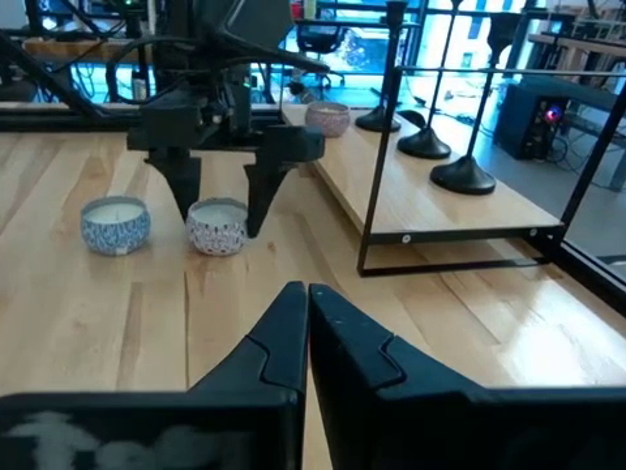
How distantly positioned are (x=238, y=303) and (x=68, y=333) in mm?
126

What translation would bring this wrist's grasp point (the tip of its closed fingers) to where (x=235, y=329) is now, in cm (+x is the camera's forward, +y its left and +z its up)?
(20.3, 5.9, -5.2)

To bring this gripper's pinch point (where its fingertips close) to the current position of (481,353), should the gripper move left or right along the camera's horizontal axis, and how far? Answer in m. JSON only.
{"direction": "right", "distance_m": 0.123}

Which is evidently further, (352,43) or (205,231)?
(352,43)

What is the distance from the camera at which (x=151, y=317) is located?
1.023 feet

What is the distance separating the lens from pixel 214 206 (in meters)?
0.41

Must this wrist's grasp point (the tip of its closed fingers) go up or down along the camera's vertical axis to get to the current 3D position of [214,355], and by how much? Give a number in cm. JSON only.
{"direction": "down", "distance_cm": 6.5}

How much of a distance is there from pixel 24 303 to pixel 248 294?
175 mm

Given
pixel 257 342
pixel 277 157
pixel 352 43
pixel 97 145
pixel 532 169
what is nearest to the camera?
pixel 257 342

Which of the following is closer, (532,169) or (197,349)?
(197,349)

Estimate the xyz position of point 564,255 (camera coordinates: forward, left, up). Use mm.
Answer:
(439, -247, -20)

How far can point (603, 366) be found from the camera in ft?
1.07

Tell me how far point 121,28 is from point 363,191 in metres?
1.59

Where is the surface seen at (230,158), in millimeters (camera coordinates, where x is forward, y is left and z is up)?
(617, 123, 112)

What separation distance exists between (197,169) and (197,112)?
0.342ft

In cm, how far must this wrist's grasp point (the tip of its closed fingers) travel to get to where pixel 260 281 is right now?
26.4

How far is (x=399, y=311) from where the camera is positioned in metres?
0.35

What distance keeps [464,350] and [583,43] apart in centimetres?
353.7

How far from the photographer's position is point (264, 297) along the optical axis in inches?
13.74

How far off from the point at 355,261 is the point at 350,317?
13.01 inches

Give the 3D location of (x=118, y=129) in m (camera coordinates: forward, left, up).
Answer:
(0.681, 0.326, 0.175)

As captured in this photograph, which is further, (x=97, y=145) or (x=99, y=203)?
(x=97, y=145)

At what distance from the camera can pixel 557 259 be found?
0.44 metres

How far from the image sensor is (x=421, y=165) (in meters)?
0.53

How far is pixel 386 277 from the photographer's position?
15.52 inches

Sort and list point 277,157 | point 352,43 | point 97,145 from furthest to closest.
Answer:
point 352,43
point 97,145
point 277,157

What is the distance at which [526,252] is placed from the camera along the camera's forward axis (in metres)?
0.46
